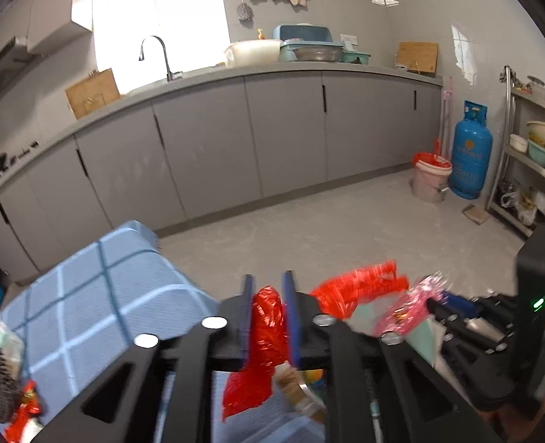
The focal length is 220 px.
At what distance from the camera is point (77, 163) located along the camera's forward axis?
749mm

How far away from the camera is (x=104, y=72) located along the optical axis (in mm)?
818

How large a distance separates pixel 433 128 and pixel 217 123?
1.705 metres

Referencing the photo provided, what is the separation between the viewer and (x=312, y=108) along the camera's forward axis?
1.042m

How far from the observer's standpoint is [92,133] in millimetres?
721

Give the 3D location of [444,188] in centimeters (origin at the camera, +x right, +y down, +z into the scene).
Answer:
(105.7, -20.3, 106.8)

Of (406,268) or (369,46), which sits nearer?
(406,268)

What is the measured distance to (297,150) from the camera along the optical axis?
3.768 ft

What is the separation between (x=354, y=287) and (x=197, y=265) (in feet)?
3.090

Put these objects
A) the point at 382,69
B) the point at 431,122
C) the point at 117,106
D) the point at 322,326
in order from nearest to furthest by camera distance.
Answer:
the point at 322,326
the point at 117,106
the point at 382,69
the point at 431,122

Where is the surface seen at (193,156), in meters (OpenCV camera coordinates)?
(-0.367, -0.304, 0.981)

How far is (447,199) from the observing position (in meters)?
1.154

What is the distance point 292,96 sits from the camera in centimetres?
97.8

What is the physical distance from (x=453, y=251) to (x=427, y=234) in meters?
0.174

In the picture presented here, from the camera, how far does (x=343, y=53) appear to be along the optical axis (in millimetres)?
1081

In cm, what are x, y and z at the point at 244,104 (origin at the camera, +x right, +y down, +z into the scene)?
(-12.4, -53.7, 93.2)

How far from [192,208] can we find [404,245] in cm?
107.1

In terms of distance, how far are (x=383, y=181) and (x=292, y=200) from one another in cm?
68.1

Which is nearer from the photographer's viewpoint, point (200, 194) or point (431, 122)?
point (200, 194)

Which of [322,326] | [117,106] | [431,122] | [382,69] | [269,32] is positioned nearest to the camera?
[322,326]

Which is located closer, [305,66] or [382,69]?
[305,66]

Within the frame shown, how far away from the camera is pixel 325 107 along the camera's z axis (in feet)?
3.475

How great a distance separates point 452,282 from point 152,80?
2006 mm
